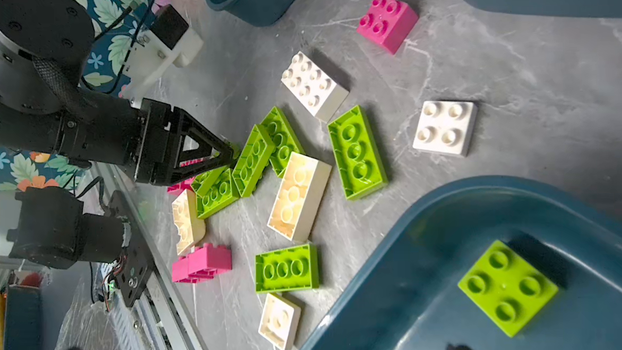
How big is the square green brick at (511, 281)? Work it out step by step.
True size ~ 3.1 cm
Endpoints: (484, 312), (529, 263)
Size in the image = sqrt((529 - 484)**2 + (312 - 263)**2) = 67 px
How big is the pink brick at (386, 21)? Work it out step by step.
True size ~ 3.4 cm
Endpoints: (369, 10), (407, 34)
Size in the image = sqrt((407 - 369)**2 + (34 - 10)**2) = 45 px
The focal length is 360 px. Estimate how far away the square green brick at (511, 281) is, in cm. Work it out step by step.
Distance from the camera = focal length * true size / size in the image = 360 * 3.1 / 67 = 16.7 cm
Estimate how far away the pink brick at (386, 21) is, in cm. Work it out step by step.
Distance from the camera = focal length * true size / size in the image = 360 * 3.4 / 45 = 27.2 cm
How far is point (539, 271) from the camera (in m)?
0.165
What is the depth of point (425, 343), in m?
0.213
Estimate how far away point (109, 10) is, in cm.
70.9
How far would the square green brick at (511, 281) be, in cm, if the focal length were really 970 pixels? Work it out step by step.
Distance from the camera = focal length * true size / size in the image = 970 * 3.1 / 67 = 44.9 cm
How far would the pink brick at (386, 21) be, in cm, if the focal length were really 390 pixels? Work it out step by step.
Distance from the camera = focal length * true size / size in the image = 390 * 3.4 / 45 = 29.5 cm
